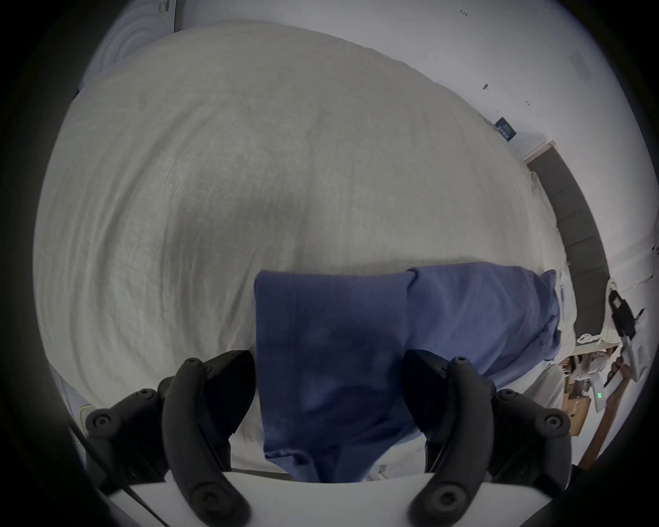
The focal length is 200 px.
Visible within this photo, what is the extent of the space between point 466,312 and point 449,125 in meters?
0.393

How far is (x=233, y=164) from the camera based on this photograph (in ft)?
0.398

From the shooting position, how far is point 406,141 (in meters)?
0.202

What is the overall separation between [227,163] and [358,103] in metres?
0.194

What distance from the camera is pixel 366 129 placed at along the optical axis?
0.595 feet

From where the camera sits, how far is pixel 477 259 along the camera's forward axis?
0.186 m

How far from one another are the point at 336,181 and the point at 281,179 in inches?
1.71

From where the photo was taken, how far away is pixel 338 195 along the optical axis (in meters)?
0.143

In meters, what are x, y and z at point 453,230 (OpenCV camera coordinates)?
(0.133, -0.037, 0.182)

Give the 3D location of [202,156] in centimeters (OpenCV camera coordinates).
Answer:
(-9.8, -8.3, 11.4)

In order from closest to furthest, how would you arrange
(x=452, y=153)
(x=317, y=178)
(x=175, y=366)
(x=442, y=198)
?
1. (x=175, y=366)
2. (x=317, y=178)
3. (x=442, y=198)
4. (x=452, y=153)

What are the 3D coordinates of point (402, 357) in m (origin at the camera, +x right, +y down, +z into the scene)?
(0.047, 0.062, 0.114)

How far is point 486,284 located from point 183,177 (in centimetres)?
27.5

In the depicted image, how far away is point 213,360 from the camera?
0.077m

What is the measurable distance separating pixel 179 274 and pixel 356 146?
182 mm

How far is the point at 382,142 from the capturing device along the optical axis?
183 mm

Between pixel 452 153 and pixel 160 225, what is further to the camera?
pixel 452 153

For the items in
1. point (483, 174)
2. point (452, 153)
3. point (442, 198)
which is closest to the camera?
point (442, 198)

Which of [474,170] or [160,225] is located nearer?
[160,225]

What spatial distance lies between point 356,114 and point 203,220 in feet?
0.668

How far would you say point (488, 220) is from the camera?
223 millimetres

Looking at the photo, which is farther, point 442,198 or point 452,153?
point 452,153

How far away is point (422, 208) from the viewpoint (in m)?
0.173
